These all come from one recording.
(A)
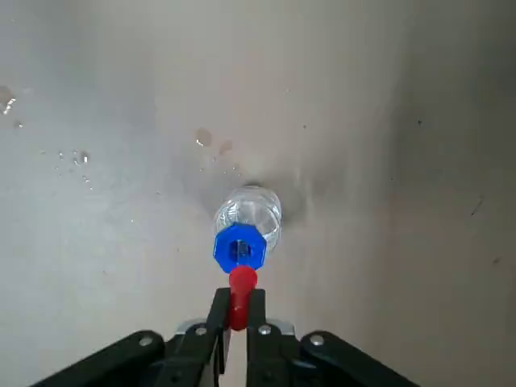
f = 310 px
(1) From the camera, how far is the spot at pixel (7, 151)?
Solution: Its depth is about 0.319 meters.
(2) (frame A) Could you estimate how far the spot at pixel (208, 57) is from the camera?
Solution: 0.285 meters from the camera.
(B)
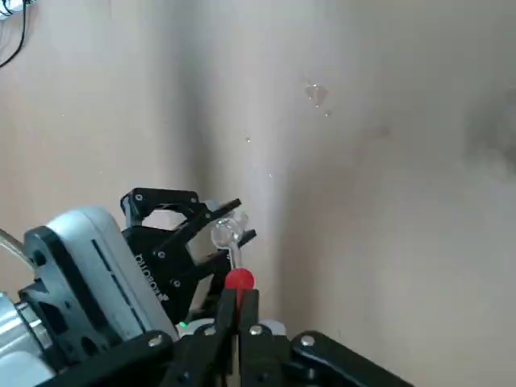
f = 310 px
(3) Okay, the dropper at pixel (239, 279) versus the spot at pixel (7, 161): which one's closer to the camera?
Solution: The dropper at pixel (239, 279) is nearer.
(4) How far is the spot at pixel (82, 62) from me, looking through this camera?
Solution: About 0.633 meters from the camera.
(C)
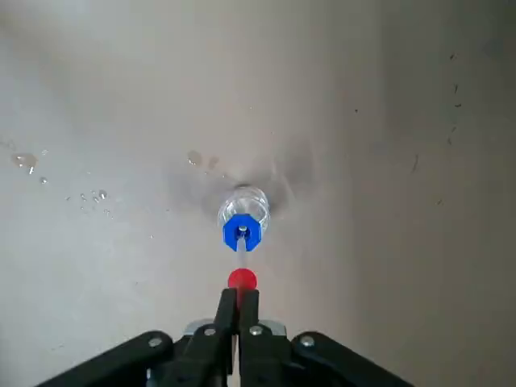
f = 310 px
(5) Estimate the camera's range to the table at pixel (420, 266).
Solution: Looks like 0.402 meters.
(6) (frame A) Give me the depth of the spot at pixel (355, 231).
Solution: 0.306 meters.
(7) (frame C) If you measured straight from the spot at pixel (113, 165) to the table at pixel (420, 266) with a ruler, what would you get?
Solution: Roughly 0.407 meters.
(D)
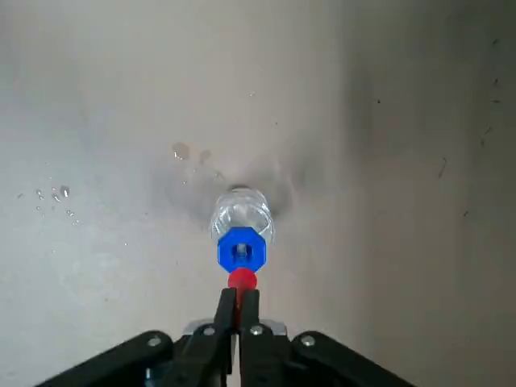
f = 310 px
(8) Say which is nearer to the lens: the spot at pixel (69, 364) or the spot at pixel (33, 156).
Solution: Should be the spot at pixel (33, 156).
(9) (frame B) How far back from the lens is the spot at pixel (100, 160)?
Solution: Its depth is about 0.665 meters.
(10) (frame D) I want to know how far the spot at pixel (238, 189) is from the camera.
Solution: Somewhere near 0.312 meters.
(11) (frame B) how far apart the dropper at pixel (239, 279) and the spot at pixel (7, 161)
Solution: Best guess: 1.008 meters.
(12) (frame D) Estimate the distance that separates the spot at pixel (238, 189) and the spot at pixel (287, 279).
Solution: About 0.114 meters, straight-line.
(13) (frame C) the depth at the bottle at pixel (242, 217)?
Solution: Approximately 0.288 meters.
